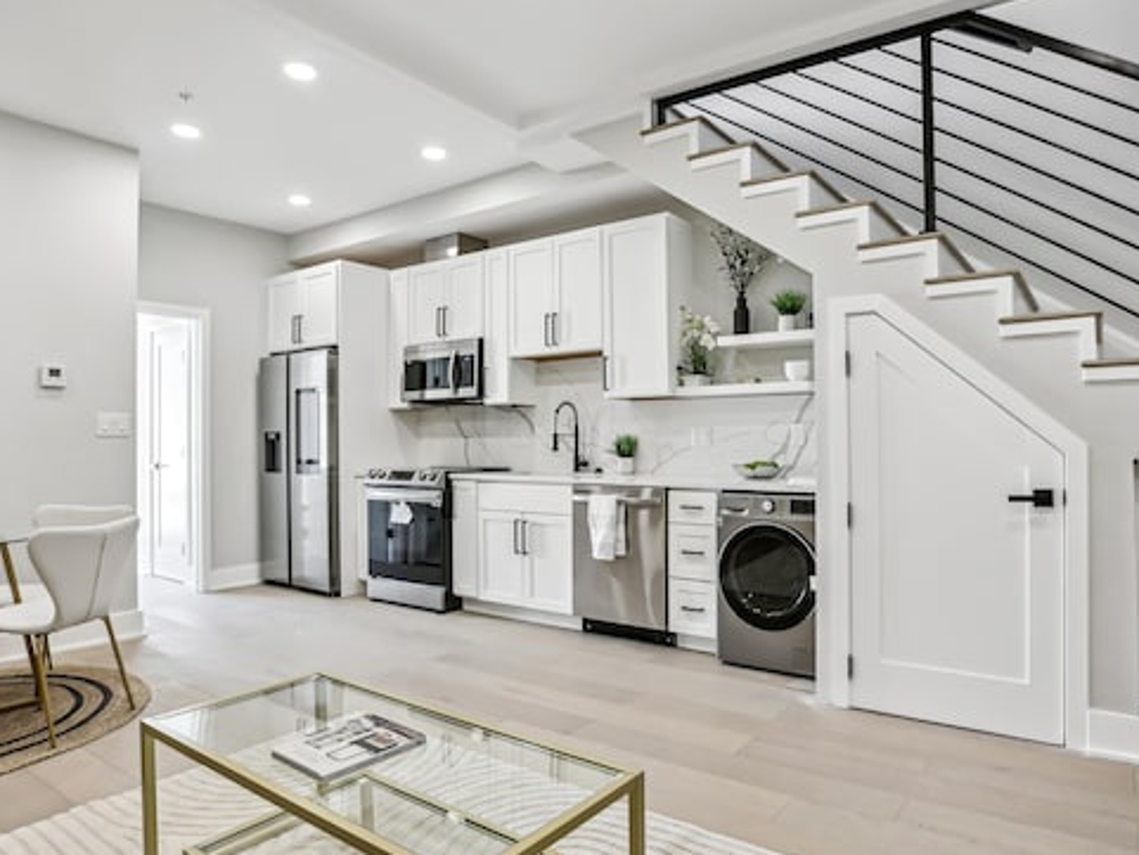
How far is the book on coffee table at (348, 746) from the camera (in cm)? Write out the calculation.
Opposite edges: (271, 753), (426, 737)
Real size ~ 36.8 cm
Size in pixels = sqrt((426 - 271)**2 + (753 - 737)**2) = 156 px
Focal length ~ 750 px
Depth = focal length * real size / size in pixels = 750 * 36.8 / 156 = 176.9 cm
